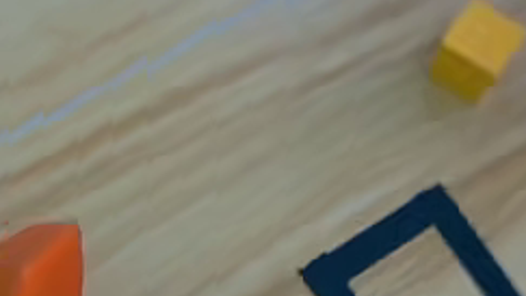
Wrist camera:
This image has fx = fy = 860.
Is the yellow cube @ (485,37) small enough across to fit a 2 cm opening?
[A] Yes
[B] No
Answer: [B] No
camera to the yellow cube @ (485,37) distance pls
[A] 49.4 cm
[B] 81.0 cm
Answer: [A] 49.4 cm
